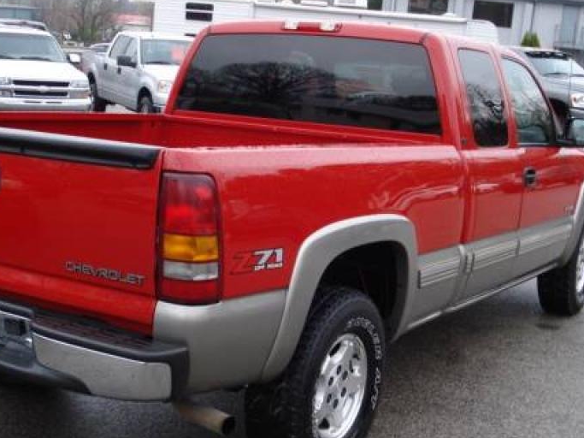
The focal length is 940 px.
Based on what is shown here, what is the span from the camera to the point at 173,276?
3.08m

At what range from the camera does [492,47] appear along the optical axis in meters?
5.44

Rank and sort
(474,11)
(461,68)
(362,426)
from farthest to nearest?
(474,11), (461,68), (362,426)

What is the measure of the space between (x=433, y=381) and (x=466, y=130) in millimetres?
1457

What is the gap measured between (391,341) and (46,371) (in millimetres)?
1891

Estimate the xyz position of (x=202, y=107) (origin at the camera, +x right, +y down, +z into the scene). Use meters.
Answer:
(-0.52, -0.65, 5.44)

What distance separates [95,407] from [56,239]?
5.09 feet

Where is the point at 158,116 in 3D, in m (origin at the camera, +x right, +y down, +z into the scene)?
(-0.78, -0.60, 5.47)

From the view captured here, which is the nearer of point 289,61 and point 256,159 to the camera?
point 256,159

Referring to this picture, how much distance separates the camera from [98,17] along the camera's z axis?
76.2 metres

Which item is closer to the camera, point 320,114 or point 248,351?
point 248,351

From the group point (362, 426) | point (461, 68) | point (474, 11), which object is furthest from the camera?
point (474, 11)

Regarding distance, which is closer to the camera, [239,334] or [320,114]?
[239,334]

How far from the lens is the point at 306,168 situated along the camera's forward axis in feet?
11.6

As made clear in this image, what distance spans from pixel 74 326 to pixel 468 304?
2.68 m

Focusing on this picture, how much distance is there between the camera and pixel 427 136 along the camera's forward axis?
4.78 m

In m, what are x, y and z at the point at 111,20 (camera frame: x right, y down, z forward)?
(-15.10, -16.56, 78.30)

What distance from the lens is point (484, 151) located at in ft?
16.3

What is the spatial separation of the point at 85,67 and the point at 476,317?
1832cm

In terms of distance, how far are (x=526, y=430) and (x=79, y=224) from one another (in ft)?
8.51

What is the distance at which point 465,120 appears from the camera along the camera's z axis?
4826mm

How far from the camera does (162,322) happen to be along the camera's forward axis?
309 cm

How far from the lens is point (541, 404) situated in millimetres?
5056
